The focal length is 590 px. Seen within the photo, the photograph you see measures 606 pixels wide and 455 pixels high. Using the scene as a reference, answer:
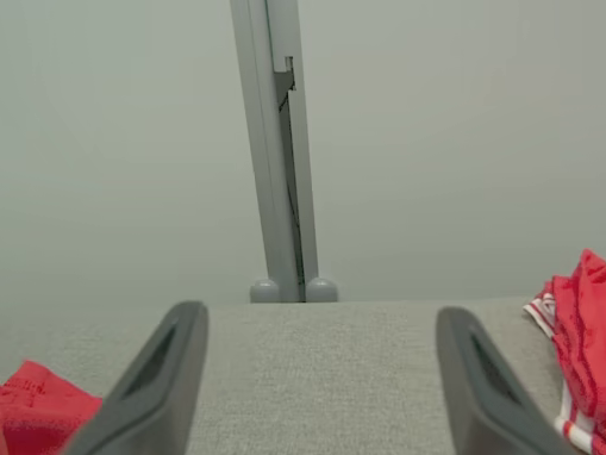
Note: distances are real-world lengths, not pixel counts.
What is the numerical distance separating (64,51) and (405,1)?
0.361 metres

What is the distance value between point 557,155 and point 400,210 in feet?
0.579

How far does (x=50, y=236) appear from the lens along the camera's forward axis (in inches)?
29.02

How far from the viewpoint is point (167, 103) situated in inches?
25.84

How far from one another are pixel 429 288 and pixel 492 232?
0.326ft

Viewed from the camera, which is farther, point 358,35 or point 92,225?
point 92,225

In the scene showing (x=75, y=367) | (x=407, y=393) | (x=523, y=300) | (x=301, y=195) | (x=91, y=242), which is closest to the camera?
(x=407, y=393)

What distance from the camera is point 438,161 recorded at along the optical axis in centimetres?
64.0

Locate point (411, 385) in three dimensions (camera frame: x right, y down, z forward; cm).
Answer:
(5.8, 8.5, 30.4)

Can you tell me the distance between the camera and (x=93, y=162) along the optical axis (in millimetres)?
693

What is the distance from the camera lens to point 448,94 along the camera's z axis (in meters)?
0.614

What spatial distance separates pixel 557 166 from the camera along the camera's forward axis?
0.622 meters

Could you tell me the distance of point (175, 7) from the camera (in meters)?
0.620

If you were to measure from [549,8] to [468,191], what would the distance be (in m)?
0.193

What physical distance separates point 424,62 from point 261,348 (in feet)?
1.235

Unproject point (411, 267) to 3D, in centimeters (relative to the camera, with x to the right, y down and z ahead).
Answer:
(12.9, 4.8, 69.0)

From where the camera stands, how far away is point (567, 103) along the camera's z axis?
0.599m

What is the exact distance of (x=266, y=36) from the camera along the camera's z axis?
2.052ft

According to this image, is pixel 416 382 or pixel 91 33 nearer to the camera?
pixel 416 382

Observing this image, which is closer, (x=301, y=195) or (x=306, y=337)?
(x=306, y=337)

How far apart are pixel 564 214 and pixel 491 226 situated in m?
0.081

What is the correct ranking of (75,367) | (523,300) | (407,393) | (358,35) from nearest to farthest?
(407,393), (75,367), (523,300), (358,35)

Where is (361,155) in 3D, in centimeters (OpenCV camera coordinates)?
(6.4, -7.9, 65.0)
